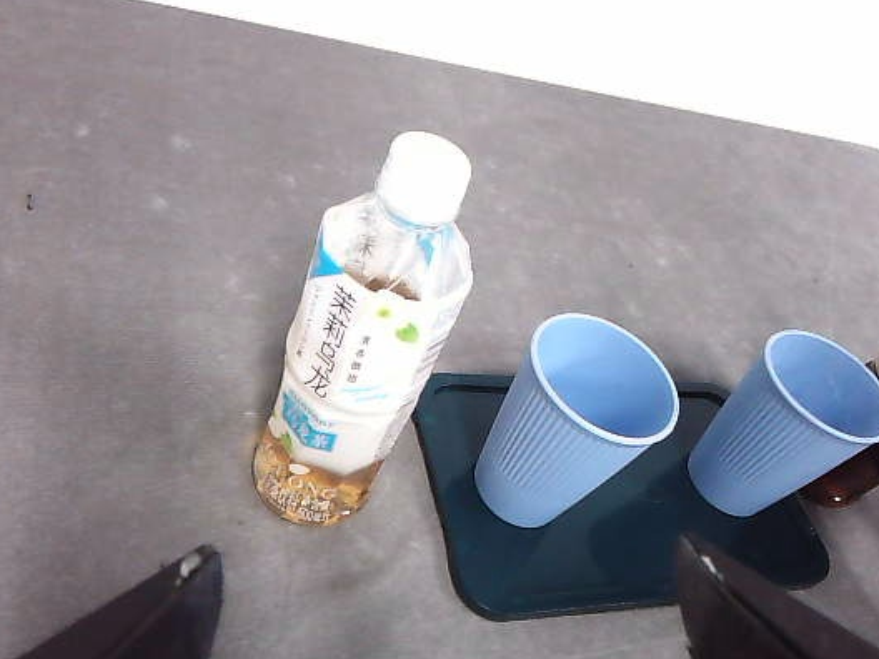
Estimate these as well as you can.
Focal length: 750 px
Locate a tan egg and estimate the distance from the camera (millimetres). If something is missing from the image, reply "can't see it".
can't see it
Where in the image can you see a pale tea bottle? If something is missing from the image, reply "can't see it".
(363, 356)
